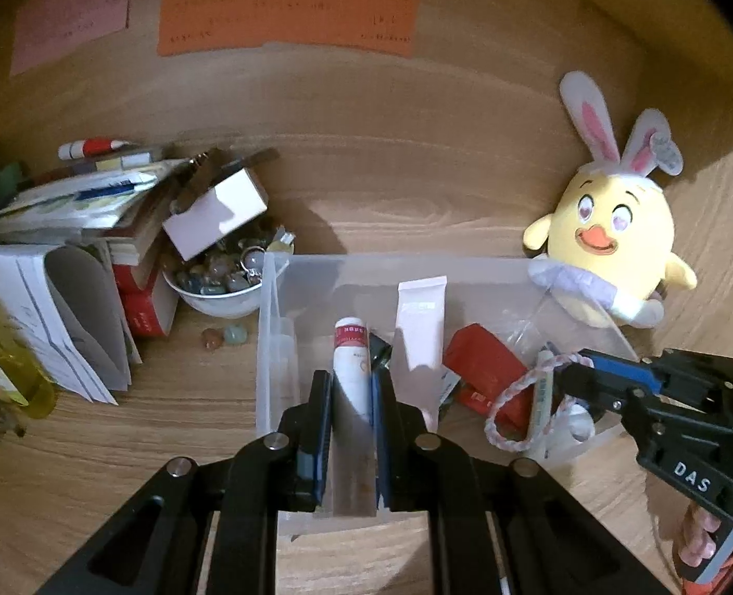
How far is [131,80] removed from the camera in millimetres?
162

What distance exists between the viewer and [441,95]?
0.240 meters

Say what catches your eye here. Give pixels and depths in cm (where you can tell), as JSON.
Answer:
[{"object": "white box", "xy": [218, 213], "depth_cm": 19.6}, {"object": "clear plastic bin", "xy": [270, 338]}, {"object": "pink tube", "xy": [420, 322], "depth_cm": 19.3}, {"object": "red cap", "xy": [351, 336], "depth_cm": 13.1}]

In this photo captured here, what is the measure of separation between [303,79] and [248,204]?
117mm

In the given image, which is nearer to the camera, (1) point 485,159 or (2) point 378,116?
(2) point 378,116

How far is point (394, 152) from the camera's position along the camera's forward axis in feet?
0.889

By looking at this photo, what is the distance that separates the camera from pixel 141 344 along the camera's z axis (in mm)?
218

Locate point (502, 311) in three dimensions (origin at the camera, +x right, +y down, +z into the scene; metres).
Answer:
(0.129, 0.013, 0.284)

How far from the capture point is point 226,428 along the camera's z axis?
185 mm

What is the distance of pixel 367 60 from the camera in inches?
8.22

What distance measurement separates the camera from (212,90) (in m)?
0.195

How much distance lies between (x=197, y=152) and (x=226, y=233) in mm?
95

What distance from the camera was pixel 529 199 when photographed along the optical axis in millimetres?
335

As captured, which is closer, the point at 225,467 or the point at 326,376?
the point at 225,467

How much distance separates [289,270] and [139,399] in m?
0.150

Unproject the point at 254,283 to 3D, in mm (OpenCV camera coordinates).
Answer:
(-78, -10, 213)

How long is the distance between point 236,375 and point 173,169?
0.502 feet

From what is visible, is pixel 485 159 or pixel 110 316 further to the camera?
pixel 485 159
